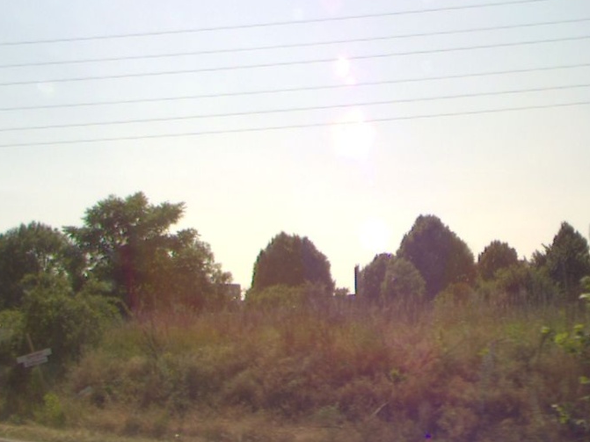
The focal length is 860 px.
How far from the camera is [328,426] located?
1120 centimetres

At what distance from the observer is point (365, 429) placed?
36.7 feet

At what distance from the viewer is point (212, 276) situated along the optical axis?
67243 mm

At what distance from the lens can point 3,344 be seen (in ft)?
65.2

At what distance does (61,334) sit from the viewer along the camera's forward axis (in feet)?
64.0

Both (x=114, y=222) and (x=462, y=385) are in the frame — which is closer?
(x=462, y=385)

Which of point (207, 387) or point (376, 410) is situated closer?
point (376, 410)

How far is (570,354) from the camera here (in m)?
9.48

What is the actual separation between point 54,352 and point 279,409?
7.88 meters

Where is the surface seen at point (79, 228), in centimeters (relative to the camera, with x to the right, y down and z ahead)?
(-1481, 61, 6272)

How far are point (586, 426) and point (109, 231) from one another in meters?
54.7

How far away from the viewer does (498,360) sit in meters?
12.1

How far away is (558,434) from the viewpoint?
9835 mm

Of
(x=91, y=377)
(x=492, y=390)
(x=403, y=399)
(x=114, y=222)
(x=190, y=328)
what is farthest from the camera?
(x=114, y=222)

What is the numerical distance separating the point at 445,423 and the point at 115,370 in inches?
322

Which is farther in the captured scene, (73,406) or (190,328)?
(190,328)

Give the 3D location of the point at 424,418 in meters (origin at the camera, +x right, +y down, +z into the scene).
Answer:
(1.73, 2.54, 11.29)

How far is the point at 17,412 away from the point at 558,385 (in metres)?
10.6

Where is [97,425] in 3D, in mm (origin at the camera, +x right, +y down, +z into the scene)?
(-3306, 3338, 14793)

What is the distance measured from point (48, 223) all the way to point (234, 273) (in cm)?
1452

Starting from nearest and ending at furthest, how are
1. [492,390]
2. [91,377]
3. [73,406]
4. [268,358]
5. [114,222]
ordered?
[492,390] < [268,358] < [73,406] < [91,377] < [114,222]

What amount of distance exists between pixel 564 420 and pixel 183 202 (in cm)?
5625

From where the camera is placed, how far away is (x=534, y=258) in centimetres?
7145
